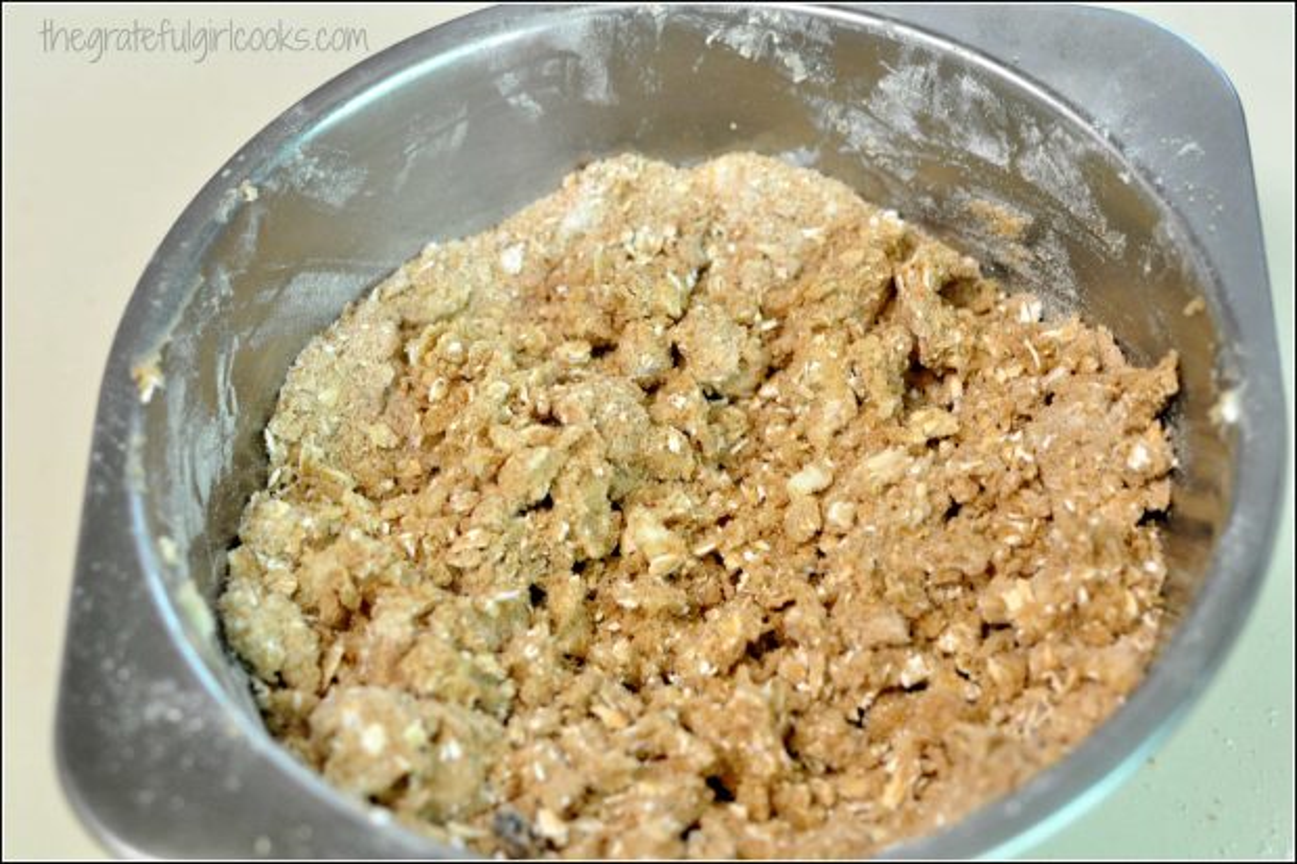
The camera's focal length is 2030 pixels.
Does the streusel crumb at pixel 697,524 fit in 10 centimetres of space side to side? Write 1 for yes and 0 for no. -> 0
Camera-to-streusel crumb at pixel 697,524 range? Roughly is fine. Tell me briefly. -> 35 centimetres, roughly.
